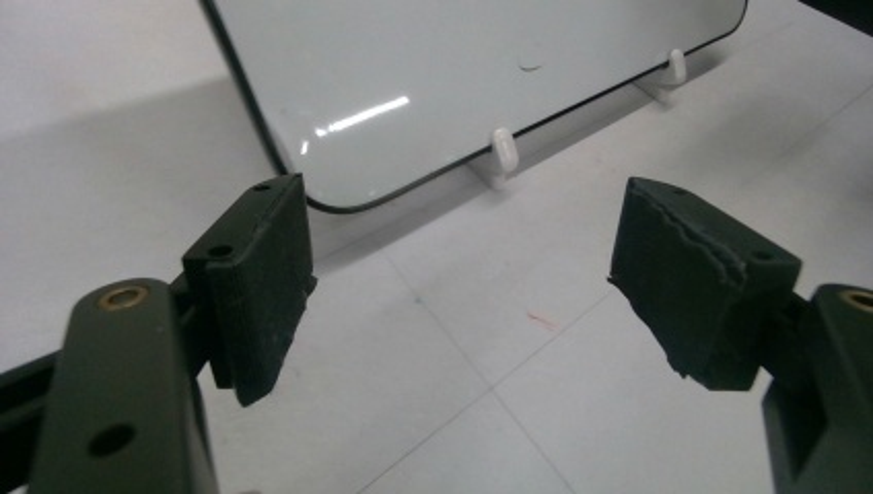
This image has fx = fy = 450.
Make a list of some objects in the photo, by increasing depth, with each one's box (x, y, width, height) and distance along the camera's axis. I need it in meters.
white glass board: [204, 0, 541, 212]; 0.191 m
white plastic hook: [472, 128, 47, 61]; 0.239 m
white plastic hook: [636, 49, 52, 54]; 0.307 m

